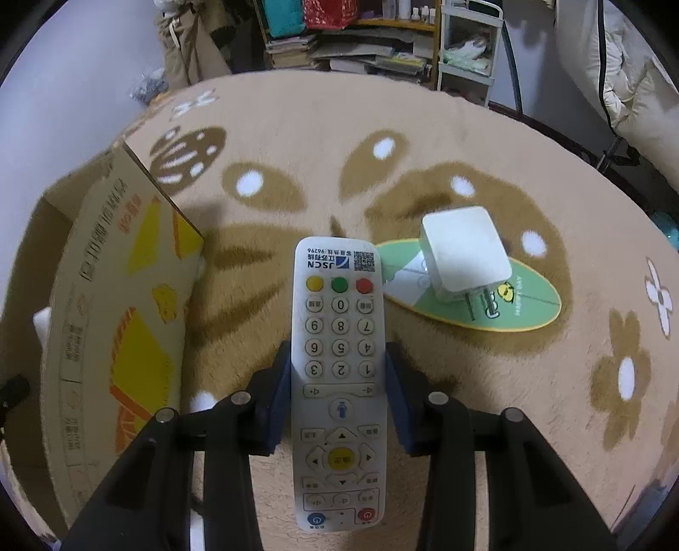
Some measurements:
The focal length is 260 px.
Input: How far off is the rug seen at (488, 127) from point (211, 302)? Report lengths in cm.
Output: 32.4
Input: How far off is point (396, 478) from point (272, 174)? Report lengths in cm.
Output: 23.6
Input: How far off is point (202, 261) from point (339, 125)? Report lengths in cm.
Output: 18.0
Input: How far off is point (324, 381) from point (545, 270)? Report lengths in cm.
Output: 16.6
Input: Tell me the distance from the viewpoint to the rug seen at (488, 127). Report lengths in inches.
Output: 8.7
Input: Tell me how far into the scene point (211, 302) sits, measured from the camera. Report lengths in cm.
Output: 16.5
